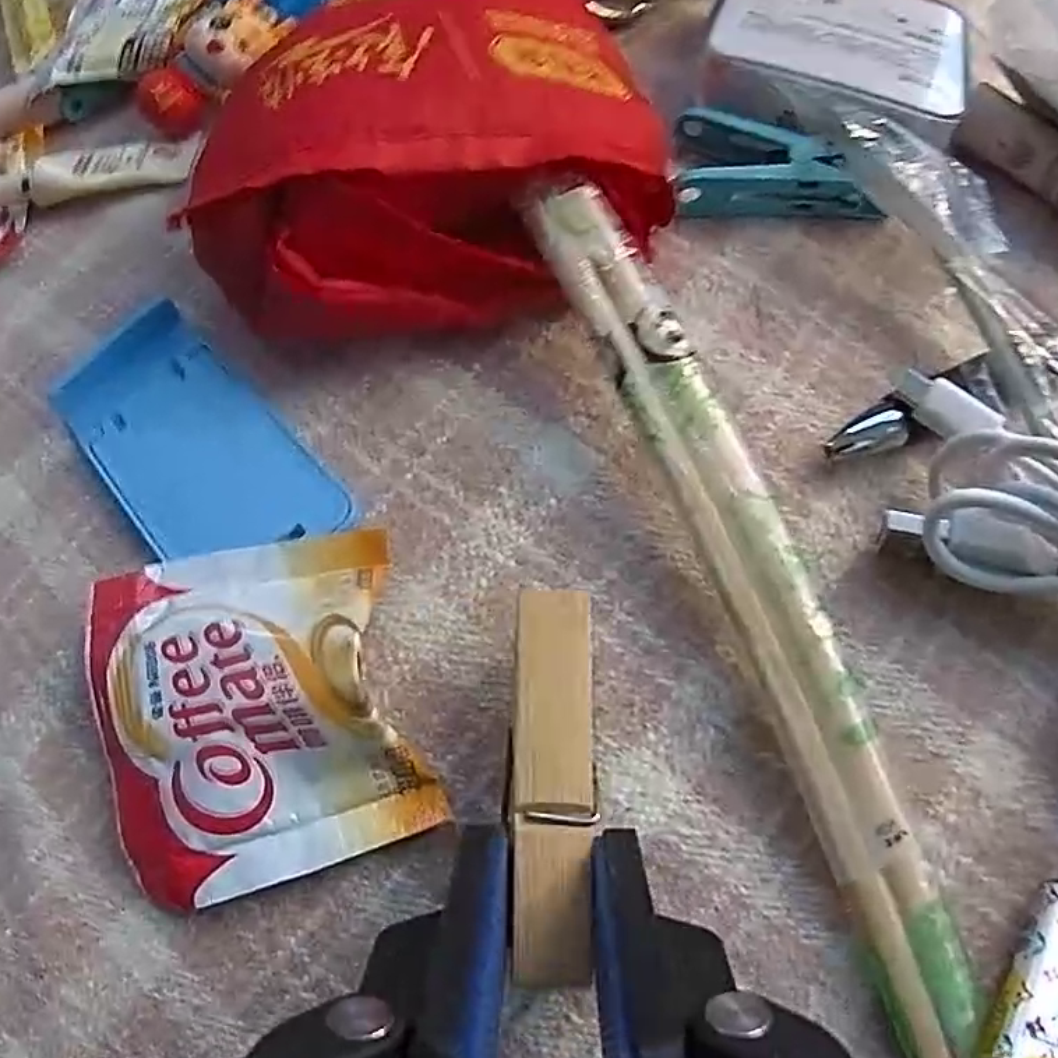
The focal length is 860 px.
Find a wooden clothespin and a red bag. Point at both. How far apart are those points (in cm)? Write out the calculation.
Wooden clothespin: pixel (553, 730), depth: about 11.8 cm
Red bag: pixel (429, 144), depth: about 14.2 cm
Difference in the image plane: about 10.7 cm
Depth difference = 14.2 - 11.8 = 2.4 cm
Distance = sqrt(difference in the image plane^2 + depth difference^2) = sqrt(10.7^2 + 2.4^2) = 11.0 cm
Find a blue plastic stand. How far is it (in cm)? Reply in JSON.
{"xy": [197, 431], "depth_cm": 16.1}
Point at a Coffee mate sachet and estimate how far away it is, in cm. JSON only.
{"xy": [247, 708], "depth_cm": 13.2}
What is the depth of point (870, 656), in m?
0.144
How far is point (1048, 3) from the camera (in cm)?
14.4
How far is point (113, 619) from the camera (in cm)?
14.2
